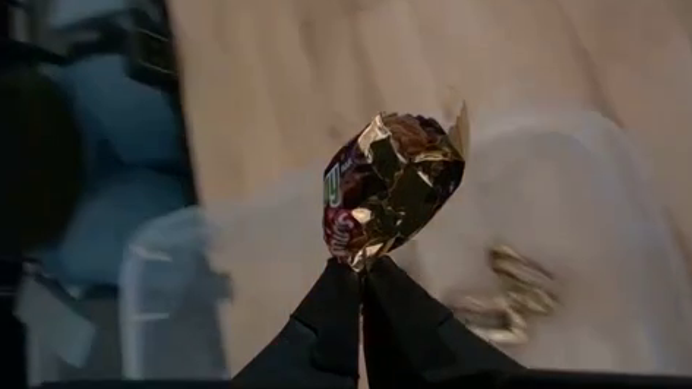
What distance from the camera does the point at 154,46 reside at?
46.5 cm

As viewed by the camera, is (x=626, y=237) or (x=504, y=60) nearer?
(x=626, y=237)

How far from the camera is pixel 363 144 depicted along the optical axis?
0.10 m

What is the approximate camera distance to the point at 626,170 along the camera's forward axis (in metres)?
0.28

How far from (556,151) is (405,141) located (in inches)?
9.26

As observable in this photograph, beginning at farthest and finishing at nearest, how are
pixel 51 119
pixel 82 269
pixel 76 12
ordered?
1. pixel 76 12
2. pixel 82 269
3. pixel 51 119

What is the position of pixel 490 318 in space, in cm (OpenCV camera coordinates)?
(8.9, 7.7, 30.5)

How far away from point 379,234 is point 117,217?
0.83m

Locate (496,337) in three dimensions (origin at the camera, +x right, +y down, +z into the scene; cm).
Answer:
(9.2, 8.7, 30.0)

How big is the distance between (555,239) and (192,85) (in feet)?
1.18

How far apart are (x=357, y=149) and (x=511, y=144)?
242mm

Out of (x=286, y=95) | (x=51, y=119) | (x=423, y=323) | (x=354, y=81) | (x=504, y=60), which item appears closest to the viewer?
(x=423, y=323)

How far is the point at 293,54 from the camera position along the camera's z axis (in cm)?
41.2

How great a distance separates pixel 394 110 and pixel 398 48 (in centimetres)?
4.8

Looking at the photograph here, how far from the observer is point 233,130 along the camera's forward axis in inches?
17.15

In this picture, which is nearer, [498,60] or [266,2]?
[498,60]

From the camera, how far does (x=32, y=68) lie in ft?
2.64

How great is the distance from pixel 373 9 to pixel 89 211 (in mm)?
685

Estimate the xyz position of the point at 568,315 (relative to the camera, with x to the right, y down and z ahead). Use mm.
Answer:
(128, 70, 286)

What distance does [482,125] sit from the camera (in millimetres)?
324

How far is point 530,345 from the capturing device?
0.29 m

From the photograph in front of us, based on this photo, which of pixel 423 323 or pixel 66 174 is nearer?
pixel 423 323

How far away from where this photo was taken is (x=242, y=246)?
41.4 cm
